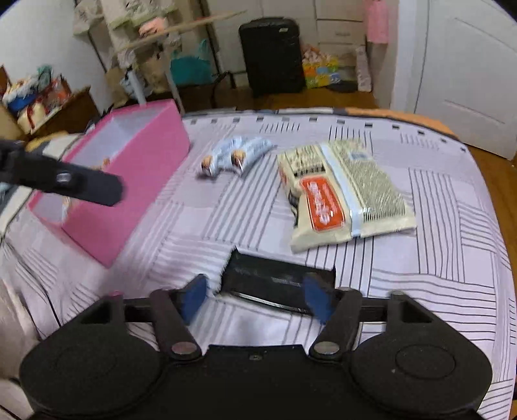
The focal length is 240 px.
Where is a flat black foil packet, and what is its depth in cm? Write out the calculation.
Pixel: (278, 284)
Edge pixels: (272, 307), (281, 260)
Size in pixels = √((281 − 272)² + (307 − 260)²) = 48 px
True size ≈ 5.1 cm
Distance = focal length × true size ÷ size in pixels = 240 × 5.1 ÷ 48 = 25.5 cm
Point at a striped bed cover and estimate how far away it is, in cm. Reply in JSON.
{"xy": [420, 290], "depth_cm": 21.2}
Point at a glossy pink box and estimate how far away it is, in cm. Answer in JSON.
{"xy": [142, 181], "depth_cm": 34.4}
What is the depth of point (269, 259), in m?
0.257
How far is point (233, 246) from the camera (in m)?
0.290
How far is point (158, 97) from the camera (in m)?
1.440
